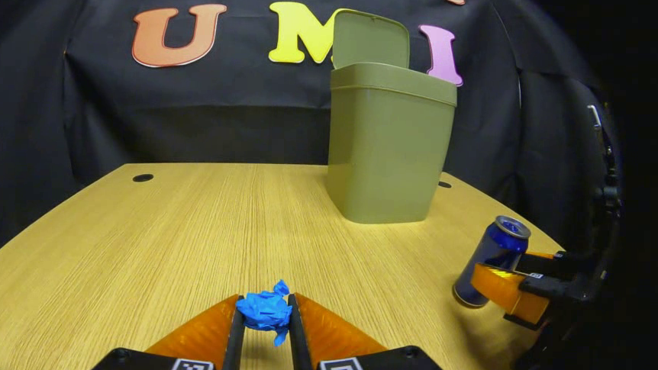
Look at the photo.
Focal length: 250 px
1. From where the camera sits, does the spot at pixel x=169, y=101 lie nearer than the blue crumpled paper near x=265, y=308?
no
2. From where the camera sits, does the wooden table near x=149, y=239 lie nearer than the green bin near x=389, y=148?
yes
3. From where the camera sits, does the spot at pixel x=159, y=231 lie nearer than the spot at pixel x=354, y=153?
yes
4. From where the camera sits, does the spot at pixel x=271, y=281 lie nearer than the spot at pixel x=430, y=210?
yes
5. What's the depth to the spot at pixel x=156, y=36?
47.1 centimetres
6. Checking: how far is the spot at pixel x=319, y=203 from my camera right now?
46.2 centimetres
